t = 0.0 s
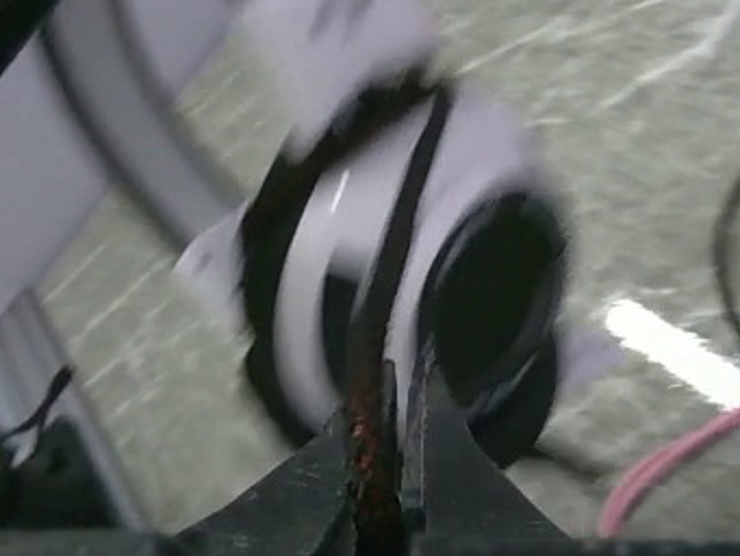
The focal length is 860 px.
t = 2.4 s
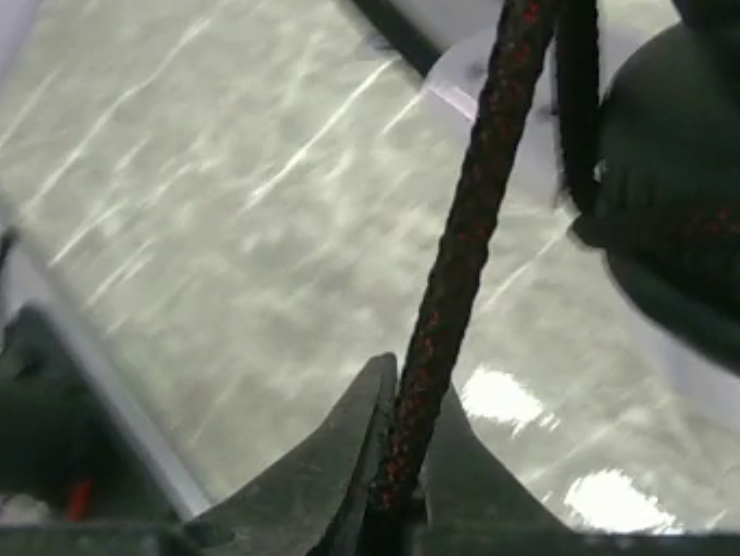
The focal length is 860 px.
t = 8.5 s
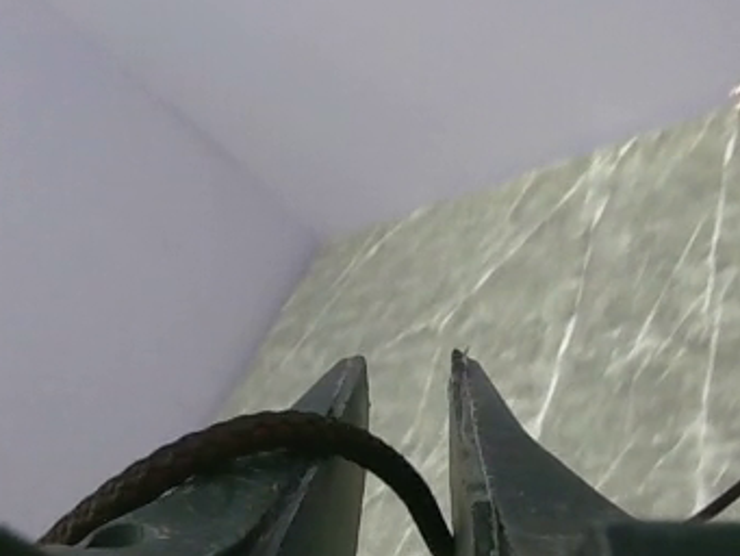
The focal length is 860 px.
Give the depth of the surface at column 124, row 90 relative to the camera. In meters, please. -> 0.904 m.
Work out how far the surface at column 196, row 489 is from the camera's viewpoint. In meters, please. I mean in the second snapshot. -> 0.425 m.
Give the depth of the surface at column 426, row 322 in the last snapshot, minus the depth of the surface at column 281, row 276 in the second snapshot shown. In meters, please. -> 0.259 m.
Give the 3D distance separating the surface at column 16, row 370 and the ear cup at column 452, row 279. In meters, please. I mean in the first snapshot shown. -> 0.656 m.
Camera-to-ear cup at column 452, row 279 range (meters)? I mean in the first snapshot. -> 0.230 m.
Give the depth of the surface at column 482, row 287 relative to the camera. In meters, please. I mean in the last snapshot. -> 0.647 m.
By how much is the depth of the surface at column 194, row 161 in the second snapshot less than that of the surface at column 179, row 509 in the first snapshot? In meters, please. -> 0.089 m.
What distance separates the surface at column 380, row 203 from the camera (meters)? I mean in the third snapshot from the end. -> 0.224 m.
